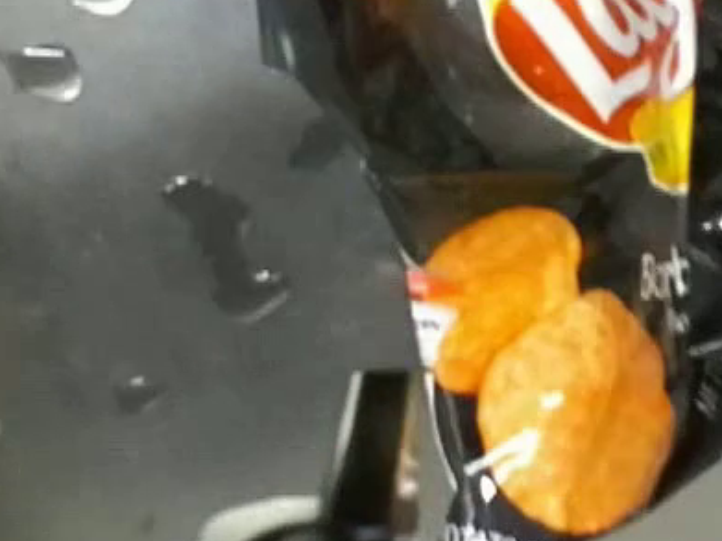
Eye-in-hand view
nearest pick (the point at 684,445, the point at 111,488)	the point at 684,445
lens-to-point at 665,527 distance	11.7 in
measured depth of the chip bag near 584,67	8.4 in
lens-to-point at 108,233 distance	10.7 in
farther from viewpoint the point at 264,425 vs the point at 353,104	the point at 264,425
